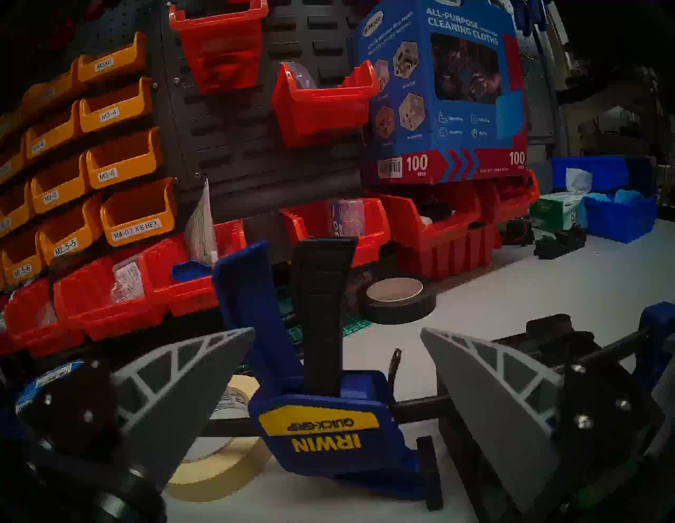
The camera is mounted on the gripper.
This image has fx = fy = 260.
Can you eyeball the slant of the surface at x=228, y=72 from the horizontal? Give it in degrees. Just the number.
2

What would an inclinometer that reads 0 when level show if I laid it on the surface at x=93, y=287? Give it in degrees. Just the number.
82

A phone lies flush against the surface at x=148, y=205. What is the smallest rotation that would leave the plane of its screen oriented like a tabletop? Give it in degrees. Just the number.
84

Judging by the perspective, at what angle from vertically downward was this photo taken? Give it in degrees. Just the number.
72

